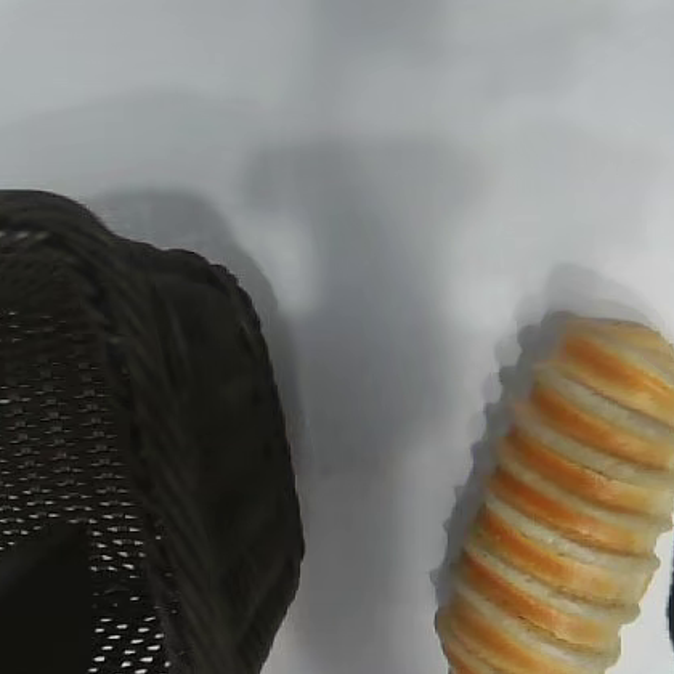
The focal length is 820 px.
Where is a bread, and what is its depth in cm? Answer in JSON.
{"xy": [556, 568], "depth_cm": 26.1}
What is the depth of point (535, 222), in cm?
30.6
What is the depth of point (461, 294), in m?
0.32
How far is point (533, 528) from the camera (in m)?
0.26
